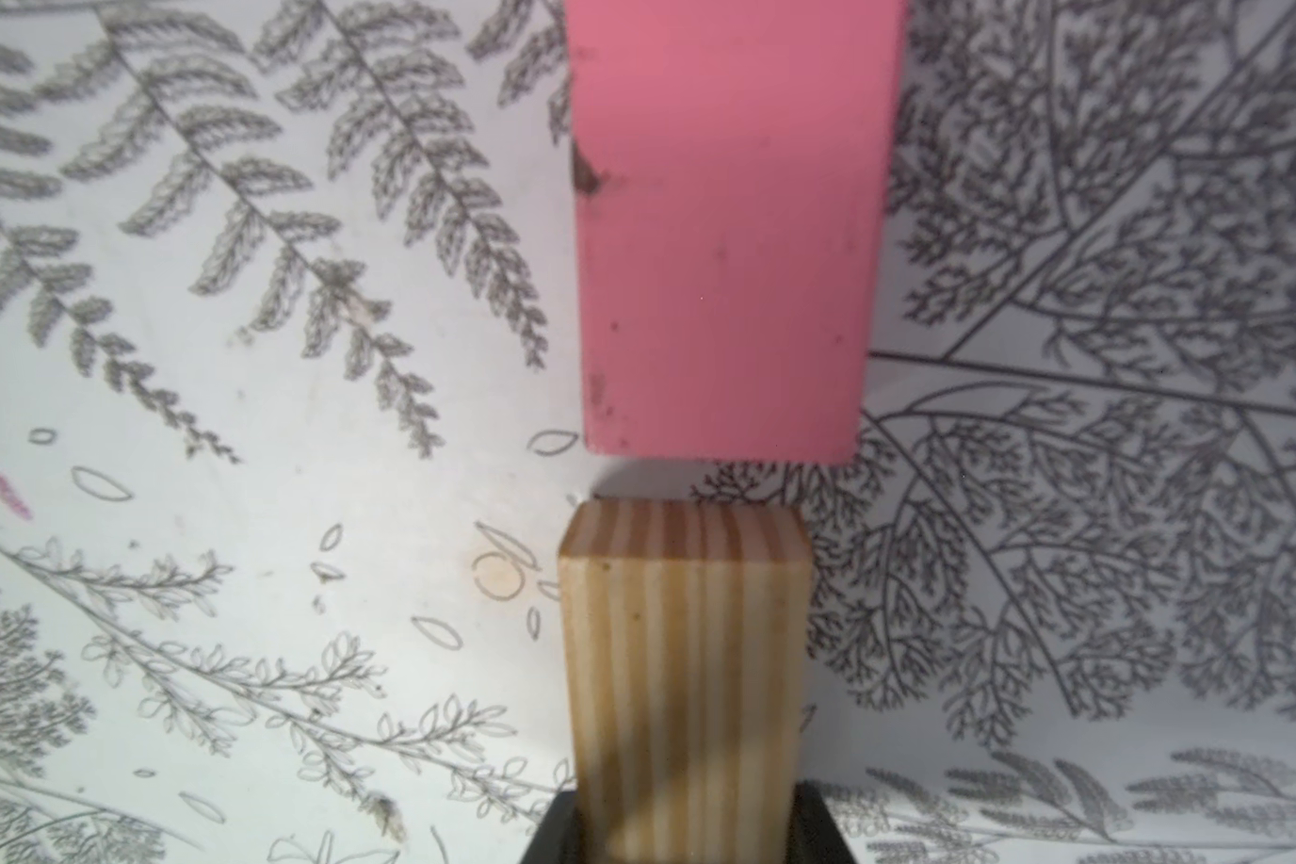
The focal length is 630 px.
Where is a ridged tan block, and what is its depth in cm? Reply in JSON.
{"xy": [684, 579], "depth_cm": 7.4}
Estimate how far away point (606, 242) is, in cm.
6.1
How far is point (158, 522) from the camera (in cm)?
9.5
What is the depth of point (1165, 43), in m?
0.065
